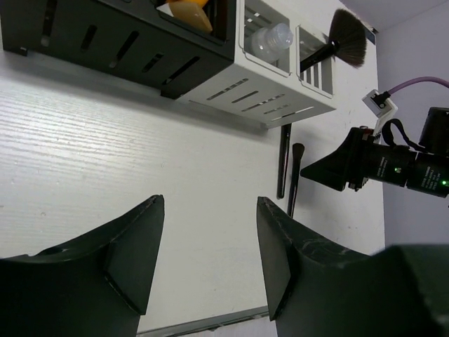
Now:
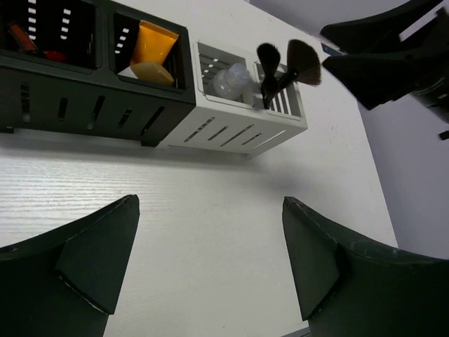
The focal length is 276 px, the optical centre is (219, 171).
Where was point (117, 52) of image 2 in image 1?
out of view
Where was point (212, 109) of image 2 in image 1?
[249, 69]
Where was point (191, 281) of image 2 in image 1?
[191, 242]
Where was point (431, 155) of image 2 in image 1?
hidden
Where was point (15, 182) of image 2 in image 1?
[24, 111]
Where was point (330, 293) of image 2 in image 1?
on the gripper
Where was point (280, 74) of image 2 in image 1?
[321, 45]
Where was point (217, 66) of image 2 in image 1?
[257, 22]
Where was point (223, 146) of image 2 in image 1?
[244, 111]
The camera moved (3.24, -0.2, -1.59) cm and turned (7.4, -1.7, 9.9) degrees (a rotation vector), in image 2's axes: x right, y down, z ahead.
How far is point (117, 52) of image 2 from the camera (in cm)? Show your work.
In image 1: out of view, so can't triangulate
Estimated depth ≈ 32.1 cm
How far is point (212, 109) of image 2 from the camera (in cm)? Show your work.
In image 1: (249, 69)
Lens distortion: small
Corrected for the turn = (249, 69) rotated by (-7.4, 1.7, -9.9) degrees = (242, 103)
Shift in x = 242 − 212 = 30 px
Pixels from centre = 242 − 219 = 23 px
Depth = (focal length × move right − pixels from centre × move ahead) / shift = (276 × 3.24 − 23 × (-1.59)) / 30 = (894.24 − (-36.57)) / 30 = 930.81 / 30 = 31.0 cm
